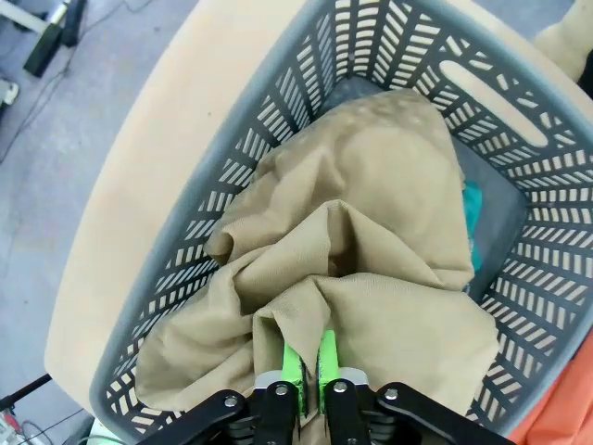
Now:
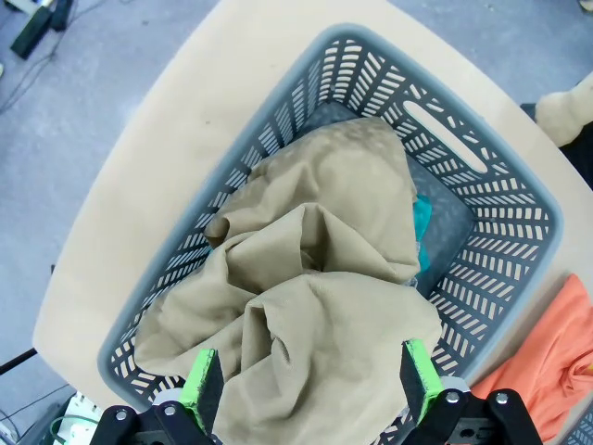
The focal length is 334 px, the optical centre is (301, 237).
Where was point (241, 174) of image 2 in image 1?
[242, 168]
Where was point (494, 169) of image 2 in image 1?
[556, 140]
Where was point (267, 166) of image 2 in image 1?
[275, 157]
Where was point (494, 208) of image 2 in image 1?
[552, 190]
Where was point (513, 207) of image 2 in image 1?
[577, 187]
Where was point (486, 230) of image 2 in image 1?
[544, 217]
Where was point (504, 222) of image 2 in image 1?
[566, 207]
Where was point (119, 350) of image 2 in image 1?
[115, 384]
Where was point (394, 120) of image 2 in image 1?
[430, 90]
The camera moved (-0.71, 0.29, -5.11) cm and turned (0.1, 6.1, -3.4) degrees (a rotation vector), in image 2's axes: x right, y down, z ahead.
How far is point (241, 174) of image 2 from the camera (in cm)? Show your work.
Match in image 1: (242, 168)
Lens distortion: small
Without the rotation = (242, 168) rotated by (-0.1, -6.1, 3.4) degrees = (209, 162)
Parallax in x = 209 - 241 = -32 px
Pixels from centre = 209 - 301 = -92 px
Depth = (focal length × move right - pixels from centre × move ahead) / parallax = (334 × (-0.71) - (-92) × (-5.11)) / (-32) = (-237.14 - 470.12) / (-32) = -707.26 / (-32) = 22.1 cm
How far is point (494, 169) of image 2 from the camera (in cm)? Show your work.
Match in image 1: (556, 140)
Lens distortion: too large to triangulate
Depth ≈ 21.7 cm
